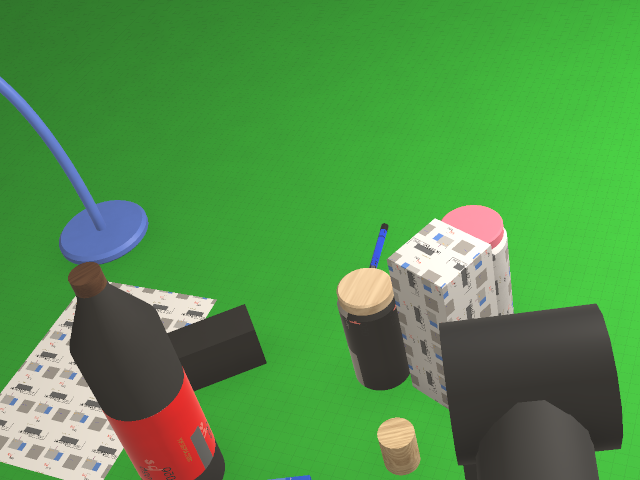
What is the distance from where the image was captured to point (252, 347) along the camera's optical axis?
108.7 cm

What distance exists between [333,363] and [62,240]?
0.492 m

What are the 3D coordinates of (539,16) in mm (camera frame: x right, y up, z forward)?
(379, 386, 1583)

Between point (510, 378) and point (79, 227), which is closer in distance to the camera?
point (510, 378)

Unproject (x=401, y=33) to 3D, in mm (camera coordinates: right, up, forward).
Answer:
(145, 368, 1633)

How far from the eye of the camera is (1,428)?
1.117 m

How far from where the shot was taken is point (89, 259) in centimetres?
130.5

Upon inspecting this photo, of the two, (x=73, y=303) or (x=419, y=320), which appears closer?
(x=419, y=320)

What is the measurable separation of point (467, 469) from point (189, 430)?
320 millimetres

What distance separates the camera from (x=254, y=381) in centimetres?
109.3

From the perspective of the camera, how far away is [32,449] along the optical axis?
108.2 centimetres

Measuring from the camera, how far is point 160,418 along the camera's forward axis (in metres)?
0.886

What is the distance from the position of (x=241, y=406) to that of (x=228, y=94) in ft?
2.278

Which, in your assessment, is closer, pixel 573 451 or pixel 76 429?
pixel 573 451

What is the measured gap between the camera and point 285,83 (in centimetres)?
158.5

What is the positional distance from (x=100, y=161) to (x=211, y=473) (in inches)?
27.82

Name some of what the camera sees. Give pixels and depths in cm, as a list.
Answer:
- block [218, 347]: 106.9 cm
- bottle [140, 381]: 84.9 cm

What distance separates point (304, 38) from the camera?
1689 millimetres
